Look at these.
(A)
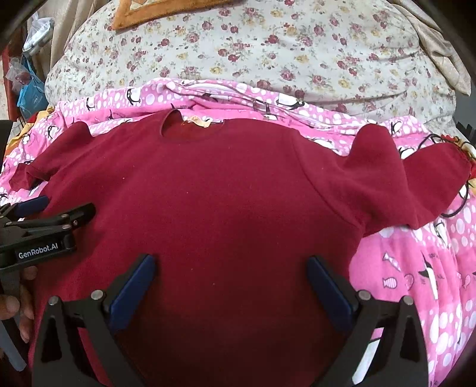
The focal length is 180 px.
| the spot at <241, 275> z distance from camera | 10.1 cm |
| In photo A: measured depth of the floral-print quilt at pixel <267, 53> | 27.4 cm |
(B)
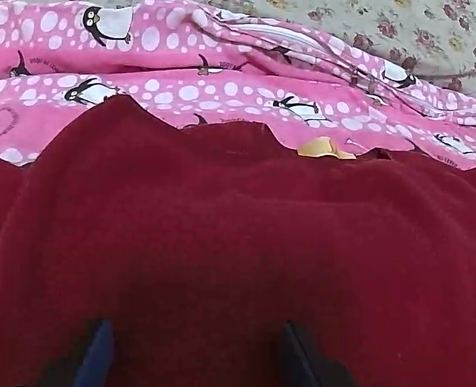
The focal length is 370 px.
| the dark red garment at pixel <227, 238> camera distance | 13.9 cm |
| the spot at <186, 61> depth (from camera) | 34.1 cm |
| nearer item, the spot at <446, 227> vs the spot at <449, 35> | the spot at <446, 227> |
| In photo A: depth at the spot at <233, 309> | 8.8 cm |
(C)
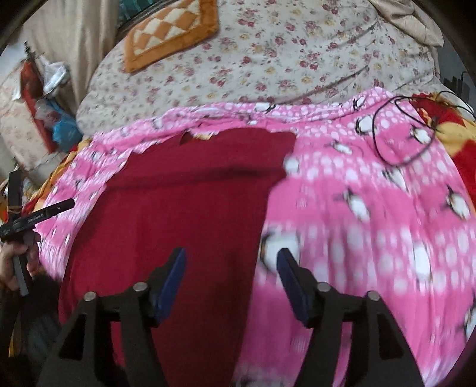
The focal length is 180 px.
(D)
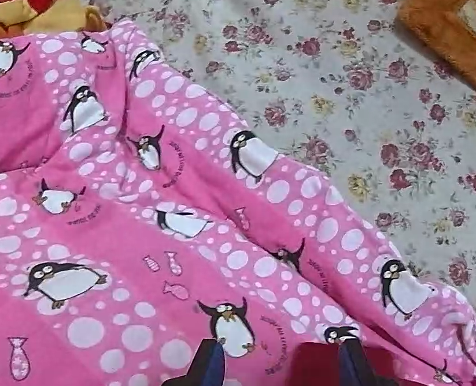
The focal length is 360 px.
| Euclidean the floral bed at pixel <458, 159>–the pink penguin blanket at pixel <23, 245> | 42.3 cm |
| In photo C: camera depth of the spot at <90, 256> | 22.7 cm |
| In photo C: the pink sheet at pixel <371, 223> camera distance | 14.2 cm |
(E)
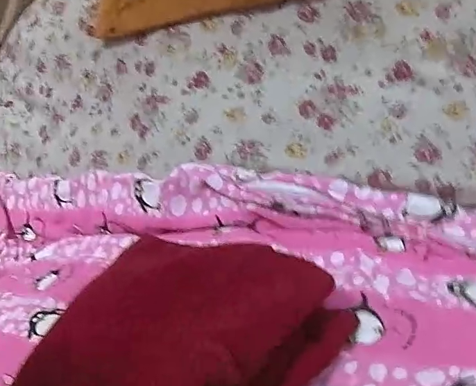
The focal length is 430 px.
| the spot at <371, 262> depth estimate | 36.1 cm |
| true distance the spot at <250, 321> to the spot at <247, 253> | 9.0 cm |
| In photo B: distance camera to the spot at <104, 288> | 11.6 cm |
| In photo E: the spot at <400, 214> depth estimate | 38.7 cm |
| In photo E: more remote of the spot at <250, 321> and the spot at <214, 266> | the spot at <214, 266> |
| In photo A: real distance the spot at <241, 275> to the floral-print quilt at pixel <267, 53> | 39.6 cm |
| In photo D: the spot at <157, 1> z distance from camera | 45.7 cm |
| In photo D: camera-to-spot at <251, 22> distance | 43.5 cm |
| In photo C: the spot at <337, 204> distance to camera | 16.7 cm |
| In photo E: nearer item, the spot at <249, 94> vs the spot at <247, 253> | the spot at <247, 253> |
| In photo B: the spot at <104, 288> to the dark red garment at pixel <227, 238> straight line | 5.0 cm |
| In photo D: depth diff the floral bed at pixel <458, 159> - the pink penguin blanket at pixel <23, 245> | 12.7 cm |
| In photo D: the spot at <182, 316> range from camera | 22.6 cm |
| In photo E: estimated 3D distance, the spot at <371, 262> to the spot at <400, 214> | 6.2 cm |
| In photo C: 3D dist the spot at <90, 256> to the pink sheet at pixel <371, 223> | 38.9 cm |
